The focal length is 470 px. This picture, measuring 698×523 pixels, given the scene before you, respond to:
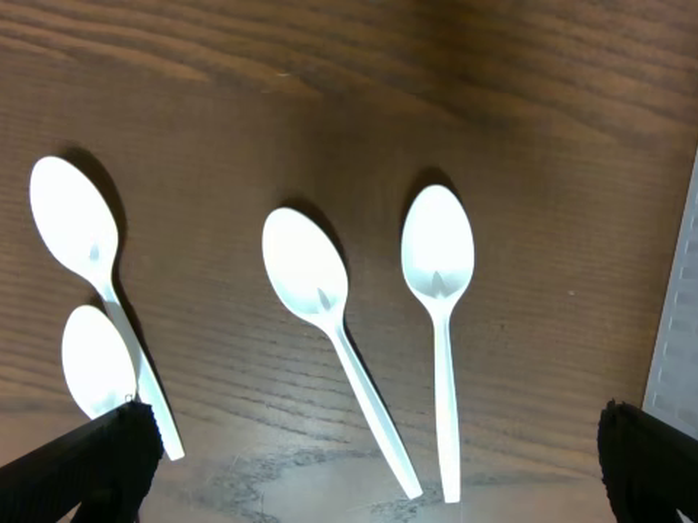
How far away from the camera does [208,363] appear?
25.5cm

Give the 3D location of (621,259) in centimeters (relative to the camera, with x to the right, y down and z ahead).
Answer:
(14.8, -0.1, 24.8)

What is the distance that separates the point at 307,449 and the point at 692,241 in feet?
0.751

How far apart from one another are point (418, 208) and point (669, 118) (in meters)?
0.150

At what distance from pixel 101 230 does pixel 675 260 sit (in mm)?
304

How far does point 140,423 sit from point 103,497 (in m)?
0.013

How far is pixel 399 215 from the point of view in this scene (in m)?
0.251

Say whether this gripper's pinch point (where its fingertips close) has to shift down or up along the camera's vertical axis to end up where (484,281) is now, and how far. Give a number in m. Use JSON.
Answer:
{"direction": "up", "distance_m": 0.023}

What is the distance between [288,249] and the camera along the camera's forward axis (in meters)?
0.241

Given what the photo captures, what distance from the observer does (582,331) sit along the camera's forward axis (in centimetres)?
24.8

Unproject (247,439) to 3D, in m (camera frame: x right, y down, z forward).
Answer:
(-0.053, 0.095, 0.254)

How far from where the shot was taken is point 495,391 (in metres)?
0.249

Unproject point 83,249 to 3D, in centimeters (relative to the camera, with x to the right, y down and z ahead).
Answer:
(-13.6, -0.6, 24.9)

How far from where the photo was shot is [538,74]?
24.9 centimetres

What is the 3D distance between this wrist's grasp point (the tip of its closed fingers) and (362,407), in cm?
16.2

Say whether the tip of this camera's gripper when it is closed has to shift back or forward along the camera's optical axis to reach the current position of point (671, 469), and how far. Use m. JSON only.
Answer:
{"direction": "back", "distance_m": 0.025}

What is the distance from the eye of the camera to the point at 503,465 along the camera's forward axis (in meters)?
0.249

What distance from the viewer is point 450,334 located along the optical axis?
250 millimetres

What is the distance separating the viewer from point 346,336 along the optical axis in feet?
0.827

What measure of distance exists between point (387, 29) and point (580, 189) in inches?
5.32

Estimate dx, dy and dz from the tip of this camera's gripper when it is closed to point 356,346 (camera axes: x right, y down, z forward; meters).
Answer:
(0.001, 0.011, 0.157)

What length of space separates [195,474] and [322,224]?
0.150 meters
